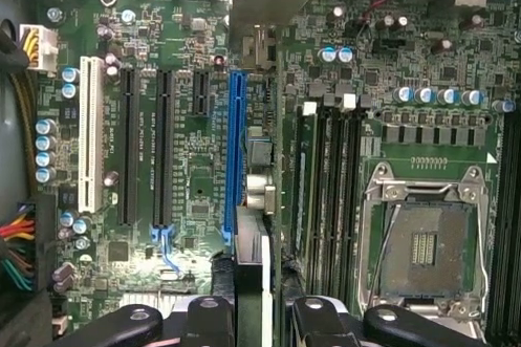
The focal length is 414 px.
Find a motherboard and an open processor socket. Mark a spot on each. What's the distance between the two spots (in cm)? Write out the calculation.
Motherboard: pixel (183, 220), depth ~ 24.3 cm
Open processor socket: pixel (424, 248), depth ~ 24.6 cm
Gap in the image plane ~ 14.5 cm
Depth gap = 24.6 - 24.3 = 0.3 cm
Distance = sqrt(gap in the image plane**2 + depth gap**2) = sqrt(14.5**2 + 0.3**2) = 14.5 cm
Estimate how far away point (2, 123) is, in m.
0.21
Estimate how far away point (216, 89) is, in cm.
23.8
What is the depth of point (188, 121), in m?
0.24
